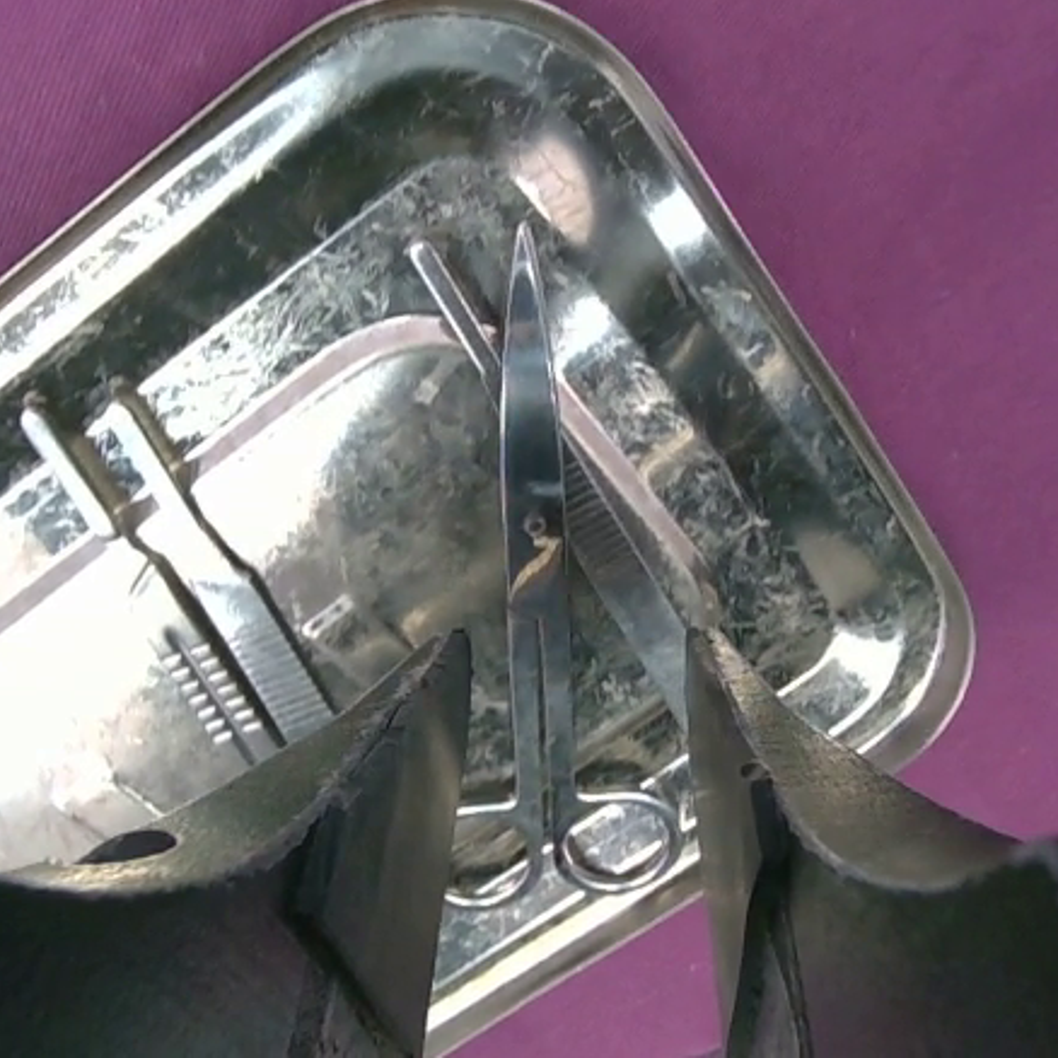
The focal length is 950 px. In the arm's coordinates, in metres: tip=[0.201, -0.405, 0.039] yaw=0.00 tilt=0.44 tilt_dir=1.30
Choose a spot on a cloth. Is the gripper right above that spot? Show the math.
Cloth: pixel (1047, 158)
Going straight down, the gripper lands at: (569, 578)
Error right in the image ≈ 0.078 m
Error up in the image ≈ 0.071 m
Image right, in the arm's axes = (cos(yaw), sin(yaw)) = (cos(0.00), sin(0.00)) = (1.000, 0.000)
Image up, in the arm's axes = (-sin(yaw), cos(yaw)) = (0.000, 1.000)
Move = error right · image right + error up · image up = 0.078 · (1.000, 0.000) + 0.071 · (0.000, 1.000) = (0.078, 0.071) m
Goal = tip + move = (0.201, -0.405) + (0.078, 0.071) = (0.279, -0.334) m
Length of the move = √(0.078² + 0.071²) = 0.105 m
Lined up (within 0.02 m)? 0.105 ≥ 0.02, so no
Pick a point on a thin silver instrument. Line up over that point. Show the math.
Thin silver instrument: pixel (549, 805)
Going straight down, the gripper lands at: (569, 578)
Error right in the image ≈ -0.005 m
Error up in the image ≈ -0.053 m
Image right, in the arm's axes = (cos(yaw), sin(yaw)) = (cos(0.00), sin(0.00)) = (1.000, 0.000)
Image up, in the arm's axes = (-sin(yaw), cos(yaw)) = (0.000, 1.000)
Move = error right · image right + error up · image up = -0.005 · (1.000, 0.000) + (-0.053) · (0.000, 1.000) = (-0.005, -0.053) m
Goal = tip + move = (0.201, -0.405) + (-0.005, -0.053) = (0.196, -0.458) m
Length of the move = √((-0.005)² + (-0.053)²) = 0.053 m
Already lined up (within 0.02 m)? 0.053 ≥ 0.02, so no
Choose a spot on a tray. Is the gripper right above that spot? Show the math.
Tray: pixel (242, 278)
Going straight down, the gripper lands at: (569, 578)
Error right in the image ≈ -0.048 m
Error up in the image ≈ 0.054 m
Image right, in the arm's axes = (cos(yaw), sin(yaw)) = (cos(0.00), sin(0.00)) = (1.000, 0.000)
Image up, in the arm's axes = (-sin(yaw), cos(yaw)) = (0.000, 1.000)
Move = error right · image right + error up · image up = -0.048 · (1.000, 0.000) + 0.054 · (0.000, 1.000) = (-0.048, 0.054) m
Goal = tip + move = (0.201, -0.405) + (-0.048, 0.054) = (0.153, -0.351) m
Length of the move = √((-0.048)² + 0.054²) = 0.072 m
Lined up (within 0.02 m)? 0.072 ≥ 0.02, so no
